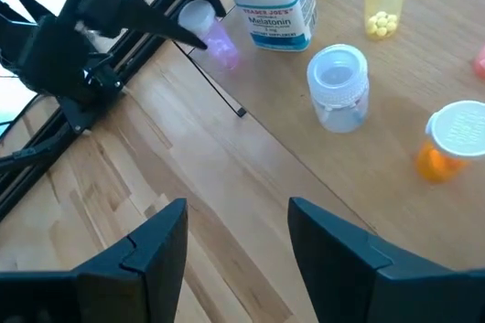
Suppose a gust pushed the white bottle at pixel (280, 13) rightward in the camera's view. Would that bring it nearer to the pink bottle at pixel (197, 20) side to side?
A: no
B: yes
A
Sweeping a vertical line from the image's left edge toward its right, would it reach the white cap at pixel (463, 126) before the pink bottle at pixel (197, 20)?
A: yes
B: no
B
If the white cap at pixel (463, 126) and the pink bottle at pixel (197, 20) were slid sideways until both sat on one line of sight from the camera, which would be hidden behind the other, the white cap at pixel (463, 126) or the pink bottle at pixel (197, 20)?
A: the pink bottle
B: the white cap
A
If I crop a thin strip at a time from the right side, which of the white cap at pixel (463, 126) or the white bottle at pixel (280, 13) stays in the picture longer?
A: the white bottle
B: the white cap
A
